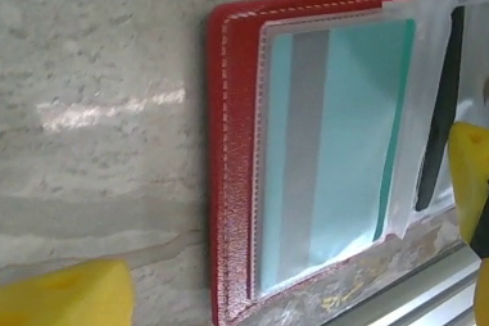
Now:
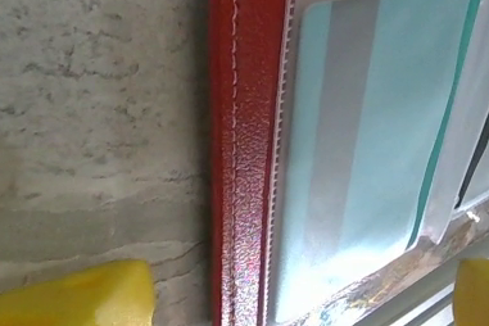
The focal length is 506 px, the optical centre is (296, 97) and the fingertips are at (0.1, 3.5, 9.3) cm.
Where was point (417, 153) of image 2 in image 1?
[374, 154]
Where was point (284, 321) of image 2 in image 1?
[269, 290]
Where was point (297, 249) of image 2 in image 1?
[276, 230]
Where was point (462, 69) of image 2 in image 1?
[405, 90]
